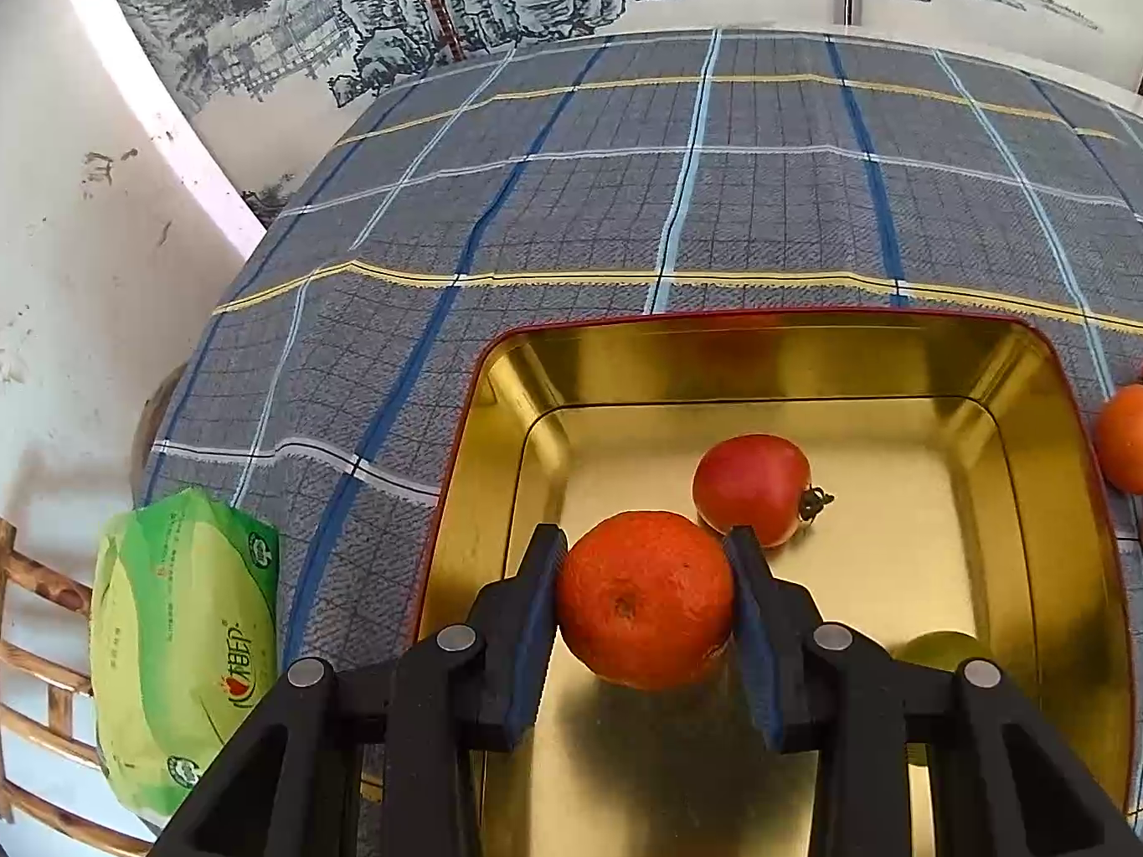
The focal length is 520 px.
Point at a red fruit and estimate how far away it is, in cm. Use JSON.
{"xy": [754, 480], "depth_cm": 13.7}
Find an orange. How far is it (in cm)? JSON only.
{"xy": [646, 585], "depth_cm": 9.1}
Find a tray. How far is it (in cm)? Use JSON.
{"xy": [637, 808], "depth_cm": 11.7}
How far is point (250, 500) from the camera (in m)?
0.193
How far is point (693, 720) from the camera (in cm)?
13.0
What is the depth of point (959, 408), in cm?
16.3
